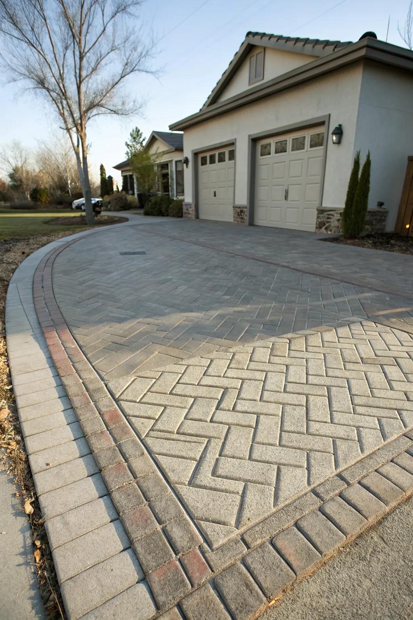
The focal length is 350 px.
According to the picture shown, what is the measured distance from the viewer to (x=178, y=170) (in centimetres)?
2258

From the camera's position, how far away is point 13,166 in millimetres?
40375

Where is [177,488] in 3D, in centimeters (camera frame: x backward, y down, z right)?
(-181, 92, -15)

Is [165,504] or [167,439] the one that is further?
[167,439]

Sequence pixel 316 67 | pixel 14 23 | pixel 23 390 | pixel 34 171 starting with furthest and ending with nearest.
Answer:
pixel 34 171 > pixel 14 23 > pixel 316 67 > pixel 23 390

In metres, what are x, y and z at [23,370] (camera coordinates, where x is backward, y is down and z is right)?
(-3.01, 0.51, -1.56)

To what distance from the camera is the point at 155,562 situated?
1.46m

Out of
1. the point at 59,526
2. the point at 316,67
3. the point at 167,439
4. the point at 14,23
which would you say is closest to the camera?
the point at 59,526

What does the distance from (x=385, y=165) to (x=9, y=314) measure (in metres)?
9.85

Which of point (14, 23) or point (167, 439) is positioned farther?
point (14, 23)

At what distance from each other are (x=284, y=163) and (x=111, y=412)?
1120 centimetres

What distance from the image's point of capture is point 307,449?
2.08 meters

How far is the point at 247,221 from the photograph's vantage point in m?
13.2

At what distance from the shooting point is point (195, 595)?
4.40ft

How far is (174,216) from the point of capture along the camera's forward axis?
1806 centimetres

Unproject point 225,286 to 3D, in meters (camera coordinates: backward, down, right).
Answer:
(-5.34, -0.36, 0.28)

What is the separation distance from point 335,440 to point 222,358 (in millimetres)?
1241

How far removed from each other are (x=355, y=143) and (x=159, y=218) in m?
10.5

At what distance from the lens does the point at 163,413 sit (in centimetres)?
240

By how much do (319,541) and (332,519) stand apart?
0.14 meters

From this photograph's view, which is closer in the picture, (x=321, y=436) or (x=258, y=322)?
(x=321, y=436)

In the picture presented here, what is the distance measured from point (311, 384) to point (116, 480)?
5.22ft

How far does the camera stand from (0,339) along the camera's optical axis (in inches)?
144
